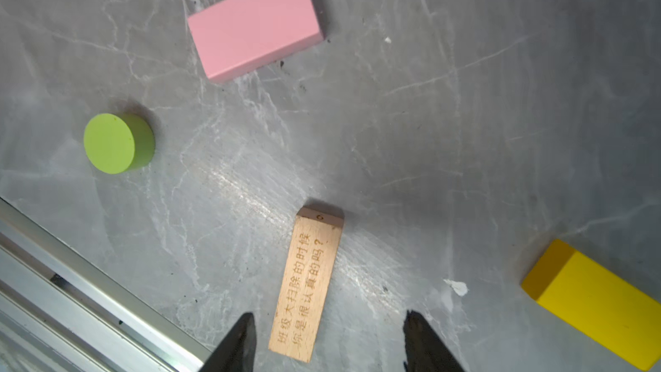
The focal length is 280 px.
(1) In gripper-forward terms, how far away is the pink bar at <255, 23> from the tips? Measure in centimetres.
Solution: Approx. 8.7 centimetres.
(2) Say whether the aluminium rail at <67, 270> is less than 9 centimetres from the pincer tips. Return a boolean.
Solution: False
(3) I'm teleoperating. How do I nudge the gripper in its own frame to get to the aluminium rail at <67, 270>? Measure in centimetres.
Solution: The TCP reaches the aluminium rail at <67, 270> after a tool-frame translation of 16.9 centimetres left, 5.2 centimetres down and 7.5 centimetres forward.
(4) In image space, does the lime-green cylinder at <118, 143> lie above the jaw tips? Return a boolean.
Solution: True.
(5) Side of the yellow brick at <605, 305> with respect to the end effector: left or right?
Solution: My answer: right.
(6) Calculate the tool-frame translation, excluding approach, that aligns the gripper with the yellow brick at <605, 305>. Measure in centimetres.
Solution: To center the yellow brick at <605, 305> on the tool axis, the gripper moves 12.9 centimetres right and 2.6 centimetres down.
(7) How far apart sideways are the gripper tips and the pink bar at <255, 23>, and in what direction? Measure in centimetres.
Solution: Approximately 3.4 centimetres left.
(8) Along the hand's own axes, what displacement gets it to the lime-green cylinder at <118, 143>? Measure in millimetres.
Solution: Shift 110 millimetres left, 30 millimetres up and 78 millimetres forward.
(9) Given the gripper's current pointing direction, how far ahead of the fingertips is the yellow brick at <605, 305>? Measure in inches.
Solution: I'd say 1.1 inches.
